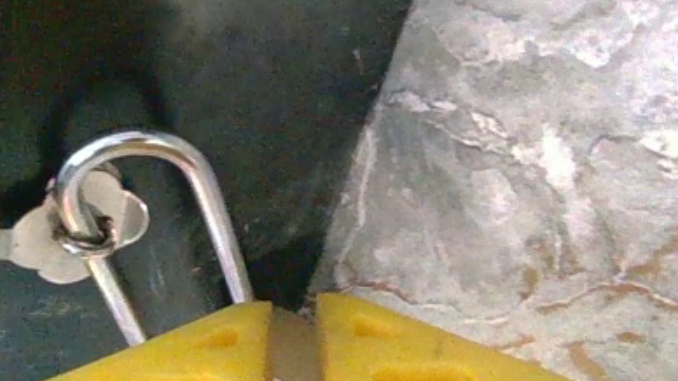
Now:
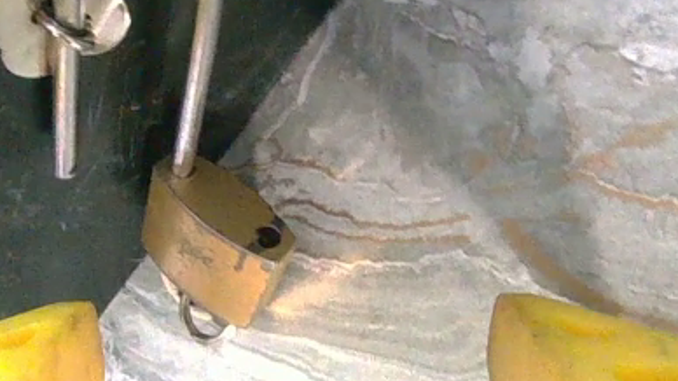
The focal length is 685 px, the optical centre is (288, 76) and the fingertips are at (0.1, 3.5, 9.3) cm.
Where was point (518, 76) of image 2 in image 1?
[546, 179]
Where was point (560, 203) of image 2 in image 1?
[619, 322]
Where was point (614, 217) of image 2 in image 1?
out of view
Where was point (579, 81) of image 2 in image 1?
[607, 180]
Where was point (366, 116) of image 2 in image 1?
[419, 233]
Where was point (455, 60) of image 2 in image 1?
[484, 167]
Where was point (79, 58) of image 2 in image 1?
[108, 258]
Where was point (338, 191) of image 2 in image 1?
[411, 314]
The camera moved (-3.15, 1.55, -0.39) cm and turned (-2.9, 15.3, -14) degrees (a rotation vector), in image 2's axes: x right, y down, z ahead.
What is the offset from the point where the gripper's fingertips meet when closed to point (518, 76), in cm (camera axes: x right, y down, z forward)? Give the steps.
Same point in image 1: (546, 179)
Lens distortion: small
Without the rotation = (546, 179) rotated by (2.9, -15.3, 14) degrees = (327, 173)
Parallax in x = 327 - 518 = -191 px
Pixels from centre = 327 - 288 = 39 px
Depth = (focal length * move right - pixels from centre * move ahead) / parallax = (685 * (-3.15) - 39 * (-0.39)) / (-191) = (-2157.75 - (-15.21)) / (-191) = -2142.54 / (-191) = 11.2 cm
Right of the camera = (x - centre x) * depth / focal length = (518 - 288) * 11.2 / 685 = 3.8 cm
Down from the camera = (y - centre y) * depth / focal length = (76 - 76) * 11.2 / 685 = 0.0 cm
Offset = (right, down, depth) - fingertips = (3.8, 0.0, 11.2) - (0.1, 3.5, 9.3) = (3.7, -3.5, 1.9) cm
Between the fingers? no
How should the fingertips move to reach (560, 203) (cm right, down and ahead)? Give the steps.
Same point in image 1: (619, 322)
Lens distortion: small
Without the rotation = (619, 322) rotated by (2.9, -15.3, 14) degrees = (356, 312)
Parallax in x = 356 - 560 = -204 px
Pixels from centre = 356 - 288 = 68 px
Depth = (focal length * move right - pixels from centre * move ahead) / parallax = (685 * (-3.15) - 68 * (-0.39)) / (-204) = (-2157.75 - (-26.52)) / (-204) = -2131.23 / (-204) = 10.4 cm
Right of the camera = (x - centre x) * depth / focal length = (560 - 288) * 10.4 / 685 = 4.1 cm
Down from the camera = (y - centre y) * depth / focal length = (203 - 76) * 10.4 / 685 = 1.9 cm
Offset = (right, down, depth) - fingertips = (4.1, 1.9, 10.4) - (0.1, 3.5, 9.3) = (4.0, -1.6, 1.1) cm
Between the fingers? no
